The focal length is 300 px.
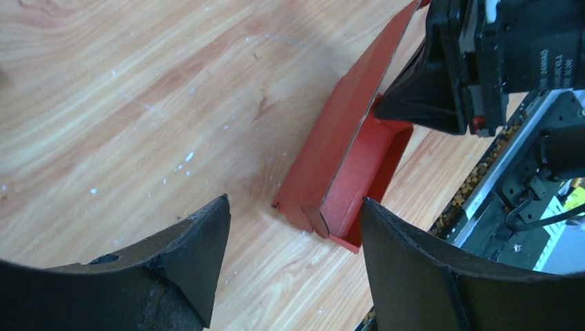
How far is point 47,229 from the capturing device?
0.202 m

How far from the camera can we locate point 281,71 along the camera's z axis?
270 mm

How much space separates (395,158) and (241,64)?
166 millimetres

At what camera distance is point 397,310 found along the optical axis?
0.094 metres

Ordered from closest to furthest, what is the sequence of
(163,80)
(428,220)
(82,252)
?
(82,252) → (163,80) → (428,220)

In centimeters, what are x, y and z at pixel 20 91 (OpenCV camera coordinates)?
(-19.2, -5.3, 20.4)

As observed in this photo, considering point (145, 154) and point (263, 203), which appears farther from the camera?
point (263, 203)

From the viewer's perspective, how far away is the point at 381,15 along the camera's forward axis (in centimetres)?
31.5

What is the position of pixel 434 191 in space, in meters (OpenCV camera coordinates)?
(0.145, 0.025, 0.315)

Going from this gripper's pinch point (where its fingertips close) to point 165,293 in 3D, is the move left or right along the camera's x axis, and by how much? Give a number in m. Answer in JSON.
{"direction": "left", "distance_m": 0.032}

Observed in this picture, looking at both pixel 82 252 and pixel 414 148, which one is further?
pixel 414 148

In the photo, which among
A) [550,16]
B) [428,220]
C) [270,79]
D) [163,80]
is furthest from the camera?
[428,220]

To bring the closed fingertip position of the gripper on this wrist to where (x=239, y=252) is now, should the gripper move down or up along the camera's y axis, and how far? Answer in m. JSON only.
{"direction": "down", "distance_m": 0.051}

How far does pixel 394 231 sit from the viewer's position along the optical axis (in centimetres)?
10.0

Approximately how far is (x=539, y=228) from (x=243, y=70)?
38.7 centimetres

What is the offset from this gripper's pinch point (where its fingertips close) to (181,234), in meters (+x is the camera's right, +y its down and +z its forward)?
(-0.036, 0.003, -0.055)

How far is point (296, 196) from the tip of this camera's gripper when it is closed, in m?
0.060

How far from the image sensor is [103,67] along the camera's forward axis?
222 mm

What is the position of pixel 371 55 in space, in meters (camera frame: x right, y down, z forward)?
(0.052, -0.080, 0.210)

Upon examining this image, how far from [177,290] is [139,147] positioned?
0.577ft

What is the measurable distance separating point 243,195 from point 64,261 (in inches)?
5.15

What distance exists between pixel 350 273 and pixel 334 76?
18.6 centimetres

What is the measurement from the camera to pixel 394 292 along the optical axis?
3.78 inches

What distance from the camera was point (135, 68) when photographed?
0.230 meters

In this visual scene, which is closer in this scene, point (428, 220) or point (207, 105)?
point (207, 105)

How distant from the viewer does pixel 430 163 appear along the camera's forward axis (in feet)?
1.040
